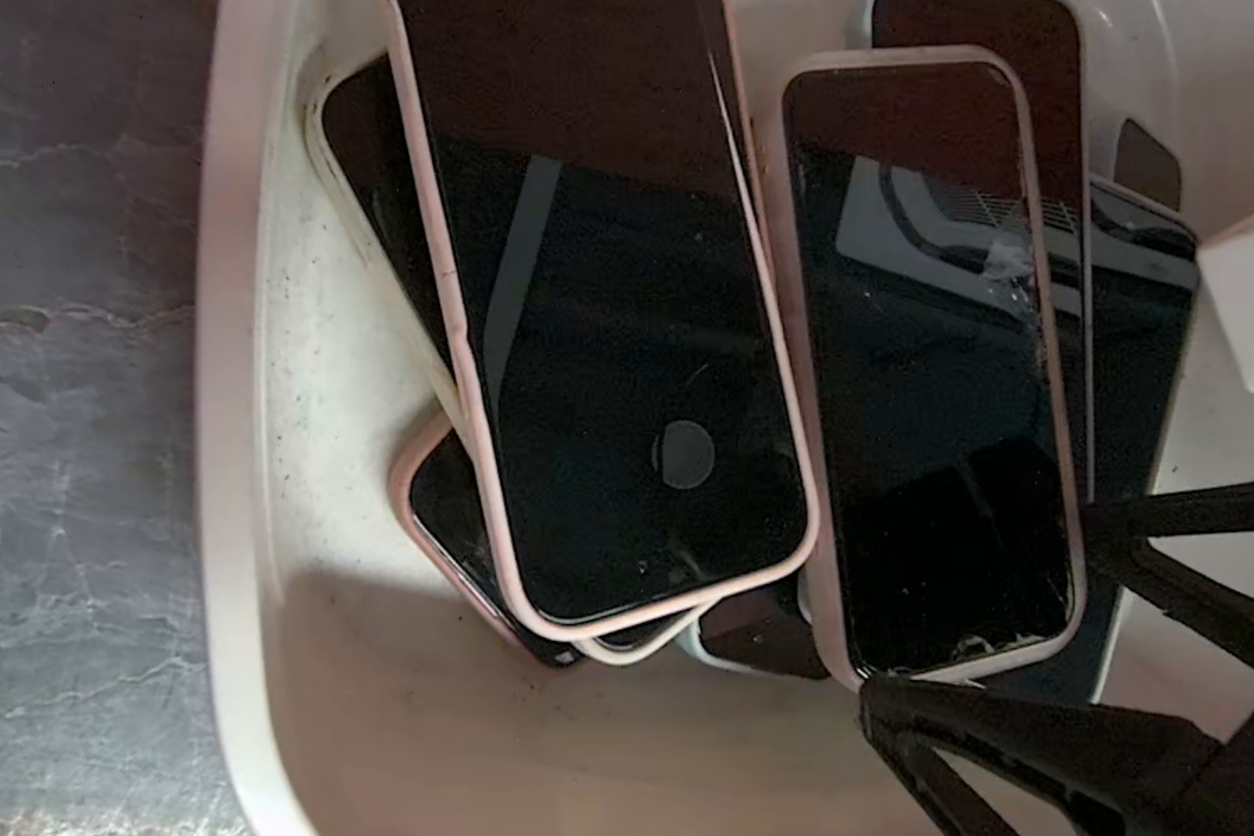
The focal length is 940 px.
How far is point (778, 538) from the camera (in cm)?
21.2
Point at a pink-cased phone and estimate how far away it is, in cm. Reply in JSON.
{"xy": [695, 599], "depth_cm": 20.6}
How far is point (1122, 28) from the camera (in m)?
0.34
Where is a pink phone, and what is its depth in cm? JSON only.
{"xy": [630, 407], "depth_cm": 20.7}
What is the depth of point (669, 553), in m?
0.20
